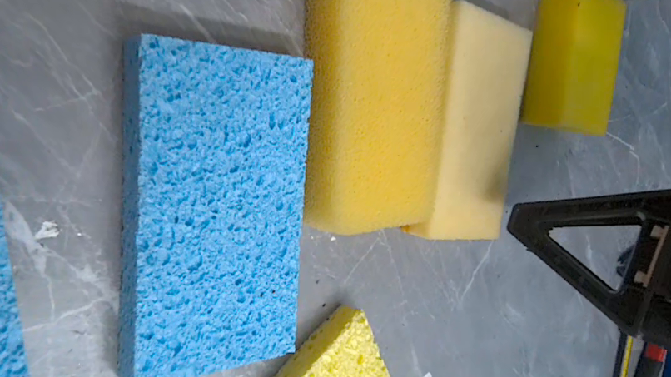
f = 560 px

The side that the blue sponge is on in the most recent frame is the left.
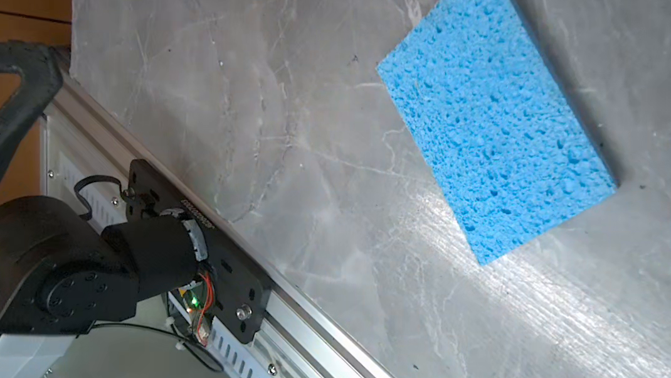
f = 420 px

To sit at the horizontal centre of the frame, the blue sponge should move left.
